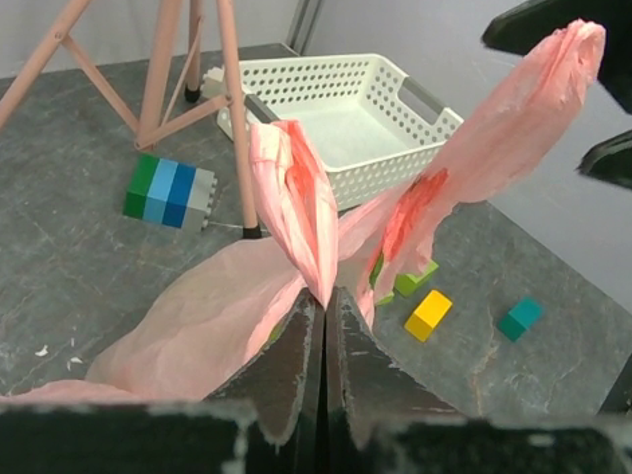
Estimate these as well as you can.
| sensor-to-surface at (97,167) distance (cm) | 61 |
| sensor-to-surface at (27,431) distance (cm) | 3 |
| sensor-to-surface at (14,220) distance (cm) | 52 |
